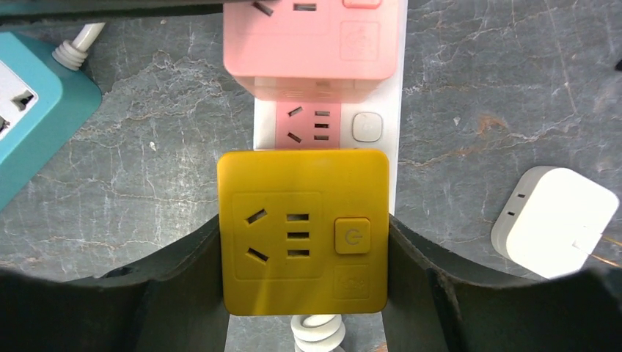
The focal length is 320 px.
Distance of the point at (285, 101) from camera < 20 centimetres? True or false? true
How far off is the point at (213, 27) from whoever took this picture (centimeters)? Roughly is fine. Spell it out. nineteen centimetres
Camera-to-point at (361, 316) range (centimeters)? Roughly is fine. Spell it out. twenty-one centimetres
Checking: how far is the point at (375, 40) from my camera right now (centimeters)? Roughly is fine. Spell it out. eleven centimetres
